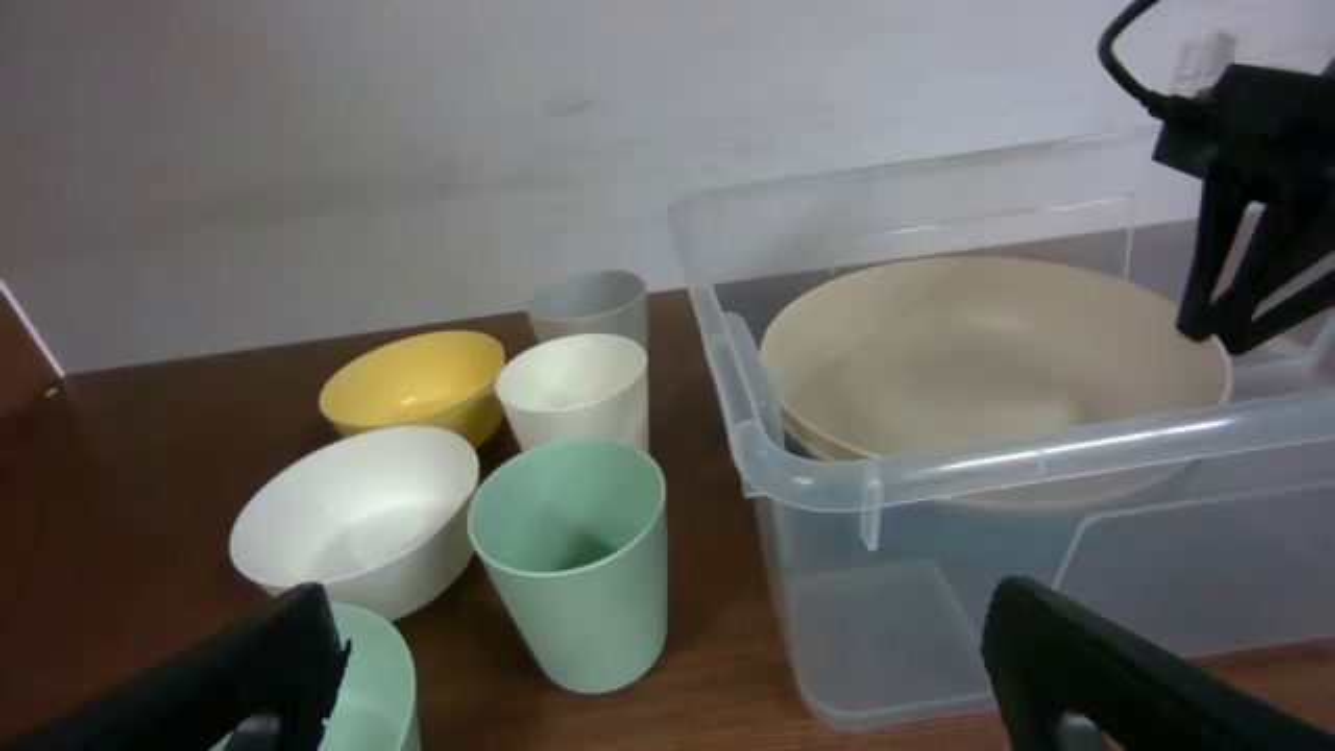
Is the width of the green cup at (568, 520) greater than 40 millimeters?
Yep
Where the container at (1194, 553) is the reference, is the green cup right or left of it in the photo?
Left
Suppose the container at (1194, 553) doesn't move. Would the green cup have to travel farther from the camera or closer to the camera to reach it?
Closer
